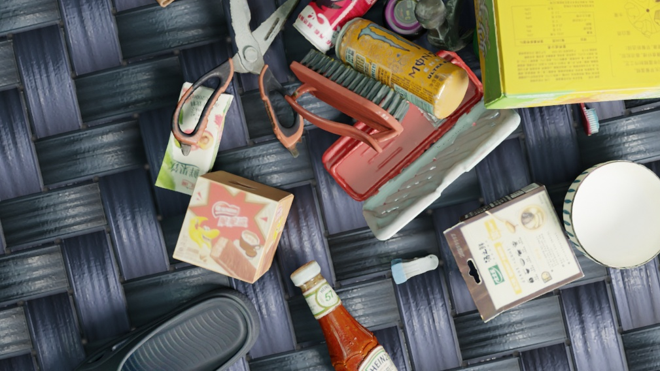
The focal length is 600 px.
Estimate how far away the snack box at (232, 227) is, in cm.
67.3
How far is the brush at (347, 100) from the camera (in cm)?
64.7
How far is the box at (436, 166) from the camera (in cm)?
67.3
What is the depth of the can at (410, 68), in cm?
64.6
